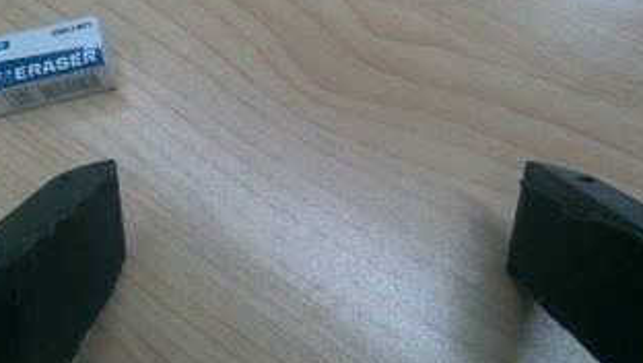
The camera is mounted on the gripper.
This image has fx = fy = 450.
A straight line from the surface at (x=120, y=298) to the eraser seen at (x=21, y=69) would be six centimetres long.
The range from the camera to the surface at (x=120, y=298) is nine centimetres.
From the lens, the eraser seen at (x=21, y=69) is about ten centimetres away.
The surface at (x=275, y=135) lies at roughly eleven centimetres from the camera.
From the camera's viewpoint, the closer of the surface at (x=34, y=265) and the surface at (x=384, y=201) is the surface at (x=34, y=265).
